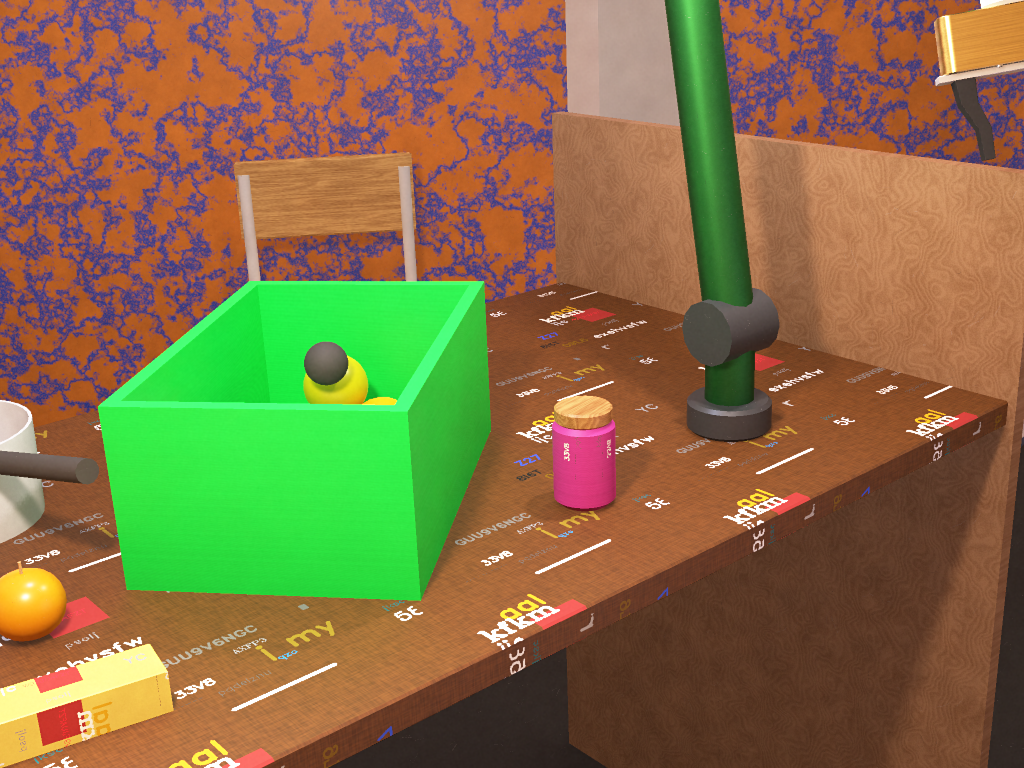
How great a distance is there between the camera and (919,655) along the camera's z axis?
1647 millimetres

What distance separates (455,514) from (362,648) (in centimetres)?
24.1

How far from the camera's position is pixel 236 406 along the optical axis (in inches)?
41.48

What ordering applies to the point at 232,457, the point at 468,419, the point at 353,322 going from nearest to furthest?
the point at 232,457 < the point at 468,419 < the point at 353,322

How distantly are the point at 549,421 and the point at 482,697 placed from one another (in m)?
1.128

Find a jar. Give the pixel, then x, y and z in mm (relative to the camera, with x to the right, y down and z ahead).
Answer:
(584, 453), at (67, 65, 1208)

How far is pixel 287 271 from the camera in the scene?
346.5 centimetres

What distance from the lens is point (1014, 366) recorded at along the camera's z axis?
144.3 cm

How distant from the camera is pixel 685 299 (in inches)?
70.99

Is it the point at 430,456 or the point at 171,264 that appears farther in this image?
the point at 171,264

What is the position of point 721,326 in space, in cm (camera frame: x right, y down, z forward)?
(21.6, -5.9, 133.8)

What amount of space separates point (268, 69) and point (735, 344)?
7.391 ft

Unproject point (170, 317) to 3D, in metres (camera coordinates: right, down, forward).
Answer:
(-0.915, -0.178, 3.477)

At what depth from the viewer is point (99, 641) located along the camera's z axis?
1044mm

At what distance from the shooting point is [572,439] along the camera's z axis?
3.956ft

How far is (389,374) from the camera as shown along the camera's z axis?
1.419 meters

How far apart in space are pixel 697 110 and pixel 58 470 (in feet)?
2.301

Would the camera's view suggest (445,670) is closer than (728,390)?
Yes
